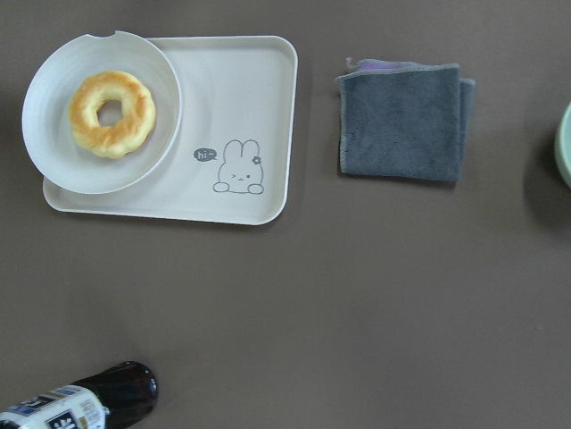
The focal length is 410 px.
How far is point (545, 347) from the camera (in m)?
0.394
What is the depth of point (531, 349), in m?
0.396
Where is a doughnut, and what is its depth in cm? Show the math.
Position in the image: (108, 142)
Edges: (88, 148), (135, 77)
Apparent size = sqrt((135 - 88)**2 + (148 - 77)**2) = 85 px
True size ~ 9.9 cm
Depth = focal length * true size / apparent size = 410 * 9.9 / 85 = 47.8 cm
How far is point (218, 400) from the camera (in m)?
0.445
